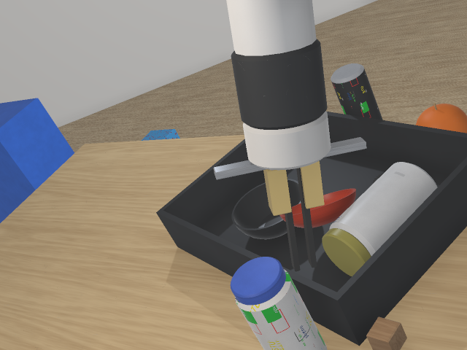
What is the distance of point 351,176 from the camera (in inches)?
38.53

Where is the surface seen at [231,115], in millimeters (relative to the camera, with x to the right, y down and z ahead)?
(-10, -322, 3438)

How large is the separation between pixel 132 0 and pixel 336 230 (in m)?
3.492

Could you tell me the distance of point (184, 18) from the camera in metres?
4.018

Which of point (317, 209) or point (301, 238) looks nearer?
point (317, 209)

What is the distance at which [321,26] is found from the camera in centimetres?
393.0

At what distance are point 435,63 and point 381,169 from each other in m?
2.180

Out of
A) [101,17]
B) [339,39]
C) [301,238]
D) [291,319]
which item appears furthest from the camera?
[101,17]

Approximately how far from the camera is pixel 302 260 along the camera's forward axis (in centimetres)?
86.7

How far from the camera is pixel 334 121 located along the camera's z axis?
3.309ft

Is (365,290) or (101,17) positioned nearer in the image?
(365,290)

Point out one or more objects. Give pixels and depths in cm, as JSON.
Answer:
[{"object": "jar", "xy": [274, 307], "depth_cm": 64.7}]

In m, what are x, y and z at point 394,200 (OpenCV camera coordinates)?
(0.196, 0.032, 0.775)

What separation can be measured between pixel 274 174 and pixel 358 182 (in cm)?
50.6

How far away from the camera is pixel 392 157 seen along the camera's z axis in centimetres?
95.4

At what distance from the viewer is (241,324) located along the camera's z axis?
0.821m

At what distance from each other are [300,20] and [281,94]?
0.051 meters

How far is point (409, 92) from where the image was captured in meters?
2.840
